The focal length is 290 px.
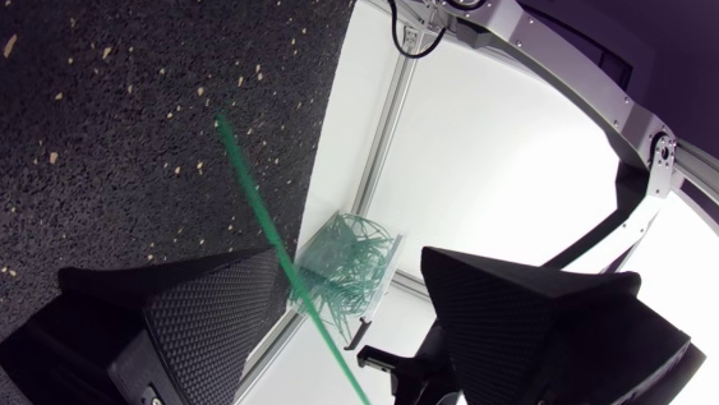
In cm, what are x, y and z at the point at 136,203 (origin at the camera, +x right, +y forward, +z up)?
(-14.1, 14.4, -0.4)

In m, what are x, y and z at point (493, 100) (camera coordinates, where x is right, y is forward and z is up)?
(0.322, 0.610, 0.237)

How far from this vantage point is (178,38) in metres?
0.121

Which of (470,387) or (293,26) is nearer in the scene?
(470,387)

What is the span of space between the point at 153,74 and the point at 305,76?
173 millimetres

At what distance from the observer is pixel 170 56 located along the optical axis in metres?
0.123

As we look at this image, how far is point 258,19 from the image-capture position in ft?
0.561

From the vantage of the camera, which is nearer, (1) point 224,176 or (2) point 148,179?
(2) point 148,179

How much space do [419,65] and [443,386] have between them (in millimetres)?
653

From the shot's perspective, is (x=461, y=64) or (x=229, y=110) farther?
(x=461, y=64)

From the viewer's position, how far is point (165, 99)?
0.443ft

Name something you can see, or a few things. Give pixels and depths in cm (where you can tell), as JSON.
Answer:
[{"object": "bin", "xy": [346, 262], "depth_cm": 54.1}, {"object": "tie", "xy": [253, 198]}]

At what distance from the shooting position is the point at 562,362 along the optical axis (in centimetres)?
4.0

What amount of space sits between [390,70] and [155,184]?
1.823 ft

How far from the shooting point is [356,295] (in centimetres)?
47.5

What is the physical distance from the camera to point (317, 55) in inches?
10.71

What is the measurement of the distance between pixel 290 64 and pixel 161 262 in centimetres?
20.4

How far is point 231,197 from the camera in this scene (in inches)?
9.76
